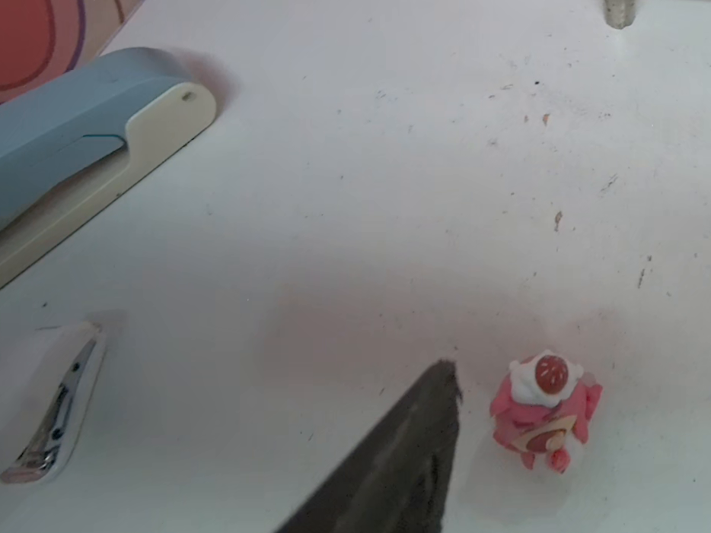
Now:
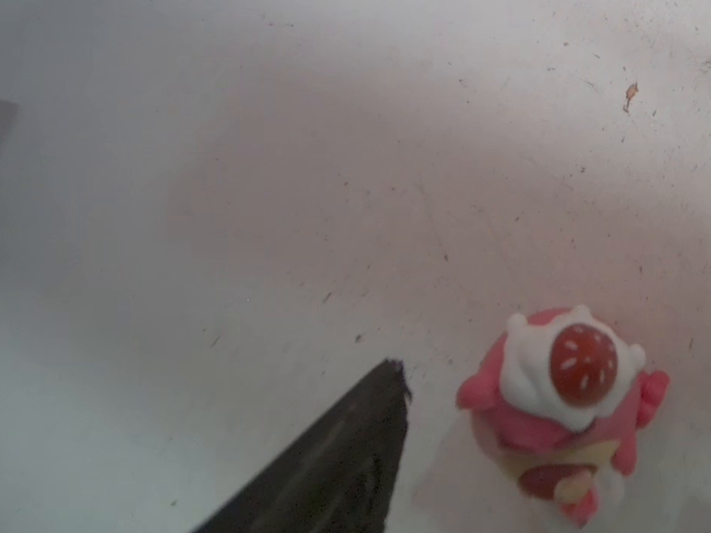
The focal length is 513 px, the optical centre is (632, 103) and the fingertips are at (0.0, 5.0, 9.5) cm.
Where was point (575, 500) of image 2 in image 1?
[557, 450]
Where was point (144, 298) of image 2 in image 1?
[252, 423]
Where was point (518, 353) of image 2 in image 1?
[518, 377]
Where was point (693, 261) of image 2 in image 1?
[609, 316]
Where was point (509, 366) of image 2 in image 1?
[515, 384]
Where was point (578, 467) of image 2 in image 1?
[556, 431]
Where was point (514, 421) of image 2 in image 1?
[520, 411]
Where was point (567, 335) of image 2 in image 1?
[542, 361]
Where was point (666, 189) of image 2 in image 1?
[587, 275]
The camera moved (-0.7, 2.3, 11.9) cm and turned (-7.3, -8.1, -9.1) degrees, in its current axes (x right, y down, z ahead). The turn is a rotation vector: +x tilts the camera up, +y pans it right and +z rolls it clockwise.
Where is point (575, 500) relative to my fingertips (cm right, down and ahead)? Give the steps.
In image 1: (557, 450)
Lens distortion: small, but non-square pixels can throw off triangulation
Depth: about 10.3 cm
Right of the camera: about -1.2 cm
Down from the camera: about 7.5 cm
From the fingertips = (right, down, depth) - fingertips = (-1.2, 7.5, 10.3) - (0.0, 5.0, 9.5) = (-1.2, 2.5, 0.8) cm
If I closed now, would that point be between the fingertips? no
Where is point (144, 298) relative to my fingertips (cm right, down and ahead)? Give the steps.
In image 1: (252, 423)
Lens distortion: small
Corrected for the turn = (252, 423) rotated by (7.3, 8.1, 9.1) degrees = (338, 267)
Parallax in x = 338 - 144 = 194 px
Pixels from centre = 338 - 632 = -294 px
Depth = (focal length * move right - pixels from centre * move ahead) / parallax = (513 * (-0.7) - (-294) * 11.9) / 194 = (-359.1 - (-3498.6)) / 194 = 3139.5 / 194 = 16.2 cm
Right of the camera: about -15.5 cm
Down from the camera: about 5.8 cm
From the fingertips = (right, down, depth) - fingertips = (-15.5, 5.8, 16.2) - (0.0, 5.0, 9.5) = (-15.5, 0.8, 6.7) cm
If I closed now, would that point be between the fingertips? no
